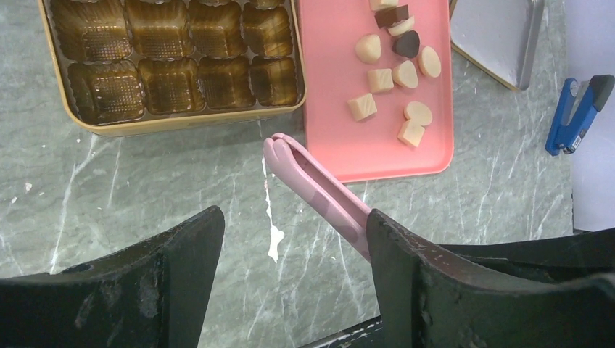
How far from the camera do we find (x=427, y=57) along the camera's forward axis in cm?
39.4

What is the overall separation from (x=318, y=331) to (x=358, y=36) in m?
0.345

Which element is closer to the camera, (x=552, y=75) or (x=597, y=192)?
(x=552, y=75)

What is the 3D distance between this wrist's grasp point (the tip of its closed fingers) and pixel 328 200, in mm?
18

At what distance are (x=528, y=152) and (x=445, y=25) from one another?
0.271 meters

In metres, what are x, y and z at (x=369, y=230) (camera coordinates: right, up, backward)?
(0.028, -0.025, -0.142)

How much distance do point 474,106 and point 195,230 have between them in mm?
471

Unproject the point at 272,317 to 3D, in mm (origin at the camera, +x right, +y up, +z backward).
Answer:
(-36, -150, -331)

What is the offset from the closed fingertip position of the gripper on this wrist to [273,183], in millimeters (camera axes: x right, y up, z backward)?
(-29, 9, -178)

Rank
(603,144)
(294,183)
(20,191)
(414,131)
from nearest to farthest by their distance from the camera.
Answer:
1. (294,183)
2. (20,191)
3. (414,131)
4. (603,144)

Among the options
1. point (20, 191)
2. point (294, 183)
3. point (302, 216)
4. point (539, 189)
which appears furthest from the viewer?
point (539, 189)

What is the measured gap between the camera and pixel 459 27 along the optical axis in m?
0.438

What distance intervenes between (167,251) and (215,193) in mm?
216

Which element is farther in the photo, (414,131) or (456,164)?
(456,164)

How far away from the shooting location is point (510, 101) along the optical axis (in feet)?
1.640

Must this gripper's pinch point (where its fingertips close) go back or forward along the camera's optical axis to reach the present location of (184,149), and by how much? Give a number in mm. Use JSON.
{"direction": "forward", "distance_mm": 139}

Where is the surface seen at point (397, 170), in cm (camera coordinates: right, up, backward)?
(11.5, 0.7, -39.6)

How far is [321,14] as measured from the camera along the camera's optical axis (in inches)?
13.53

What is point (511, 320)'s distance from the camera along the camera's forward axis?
1.93 inches

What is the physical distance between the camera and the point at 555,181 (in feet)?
1.848

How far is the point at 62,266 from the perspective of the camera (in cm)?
25.1

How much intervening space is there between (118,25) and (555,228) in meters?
0.720

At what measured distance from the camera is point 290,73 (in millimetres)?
288

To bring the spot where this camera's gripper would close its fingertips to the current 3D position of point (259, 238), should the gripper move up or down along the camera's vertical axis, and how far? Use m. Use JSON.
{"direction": "down", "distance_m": 0.047}

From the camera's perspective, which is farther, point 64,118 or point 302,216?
point 302,216

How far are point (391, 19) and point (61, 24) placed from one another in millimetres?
313

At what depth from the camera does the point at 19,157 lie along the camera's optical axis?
9.34 inches
